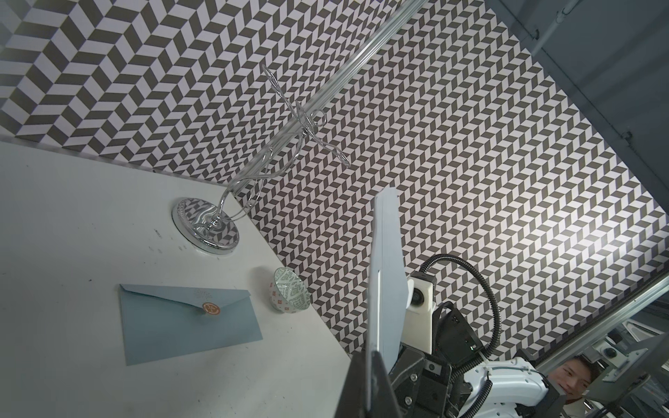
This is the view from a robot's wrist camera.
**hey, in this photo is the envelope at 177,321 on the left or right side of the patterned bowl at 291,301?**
left

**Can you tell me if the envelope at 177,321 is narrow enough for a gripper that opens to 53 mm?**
nope

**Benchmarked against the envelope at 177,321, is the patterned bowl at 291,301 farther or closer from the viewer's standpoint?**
farther

